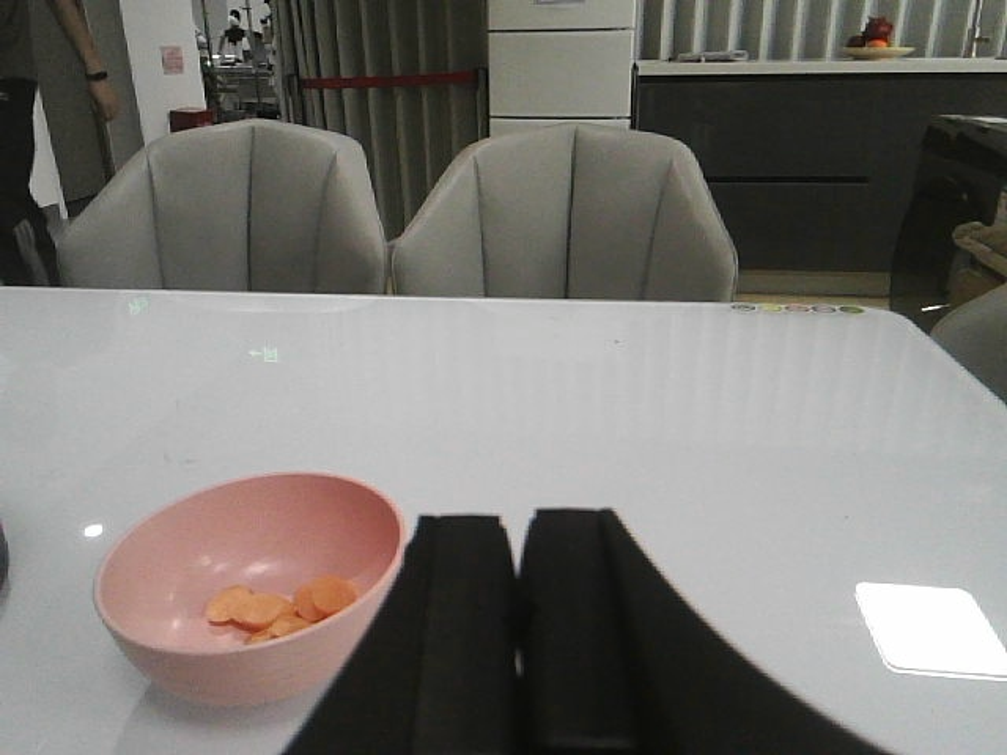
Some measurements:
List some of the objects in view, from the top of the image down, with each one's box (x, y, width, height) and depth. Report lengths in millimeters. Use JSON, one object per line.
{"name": "gray upholstered chair", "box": [60, 120, 327, 173], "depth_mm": 1230}
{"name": "gray upholstered chair", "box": [390, 124, 348, 176], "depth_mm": 1159}
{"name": "pink bowl", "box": [94, 473, 312, 232], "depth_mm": 412}
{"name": "orange carrot slice", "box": [308, 574, 49, 43], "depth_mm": 387}
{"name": "orange carrot slice", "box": [294, 584, 32, 39], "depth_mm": 385}
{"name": "orange carrot slice", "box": [205, 585, 47, 39], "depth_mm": 383}
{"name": "orange carrot slice", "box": [231, 593, 65, 39], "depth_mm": 382}
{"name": "orange carrot slice", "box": [266, 615, 47, 22], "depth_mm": 374}

